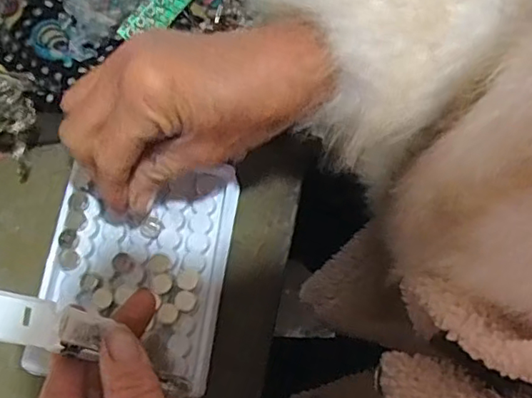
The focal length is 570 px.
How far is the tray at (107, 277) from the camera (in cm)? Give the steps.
Edge pixels: (197, 174), (197, 397)
True size: about 12.6 cm
Apparent size = 397 - 174 = 223 px
Depth = focal length * true size / apparent size = 570 * 12.6 / 223 = 32.2 cm
